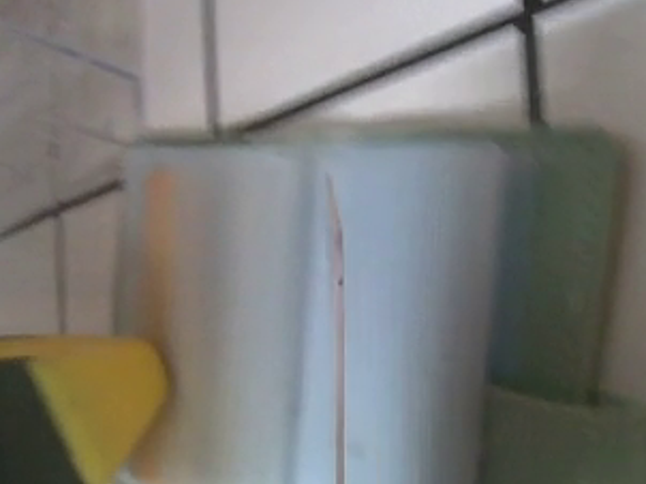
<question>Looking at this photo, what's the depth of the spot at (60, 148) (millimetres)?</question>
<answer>300</answer>
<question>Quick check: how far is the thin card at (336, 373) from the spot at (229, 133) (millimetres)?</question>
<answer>77</answer>
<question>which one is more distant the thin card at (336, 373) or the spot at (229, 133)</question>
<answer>spot at (229, 133)</answer>
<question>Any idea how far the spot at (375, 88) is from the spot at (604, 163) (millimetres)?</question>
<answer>58</answer>
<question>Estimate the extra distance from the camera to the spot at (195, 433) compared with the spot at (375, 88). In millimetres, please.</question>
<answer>31</answer>
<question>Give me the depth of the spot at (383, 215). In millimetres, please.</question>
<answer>167</answer>
